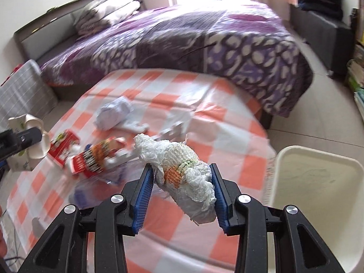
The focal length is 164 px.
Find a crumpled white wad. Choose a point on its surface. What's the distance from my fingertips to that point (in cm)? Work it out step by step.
Where the fingertips would meet: at (183, 173), depth ≈ 12.9 cm
Crumpled white wad: at (179, 175), depth ≈ 9.8 cm
Forward = object depth - fingertip depth = 9.8 - 12.9 = -3.1 cm
Right of the fingertips ≈ -0.3 cm
Down from the fingertips ≈ -0.7 cm
Total distance = √(forward² + right² + down²) = √((-3.1)² + (-0.3)² + (-0.7)²) = 3.2 cm
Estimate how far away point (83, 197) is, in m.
0.217
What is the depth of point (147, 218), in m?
0.212
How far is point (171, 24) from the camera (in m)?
0.591
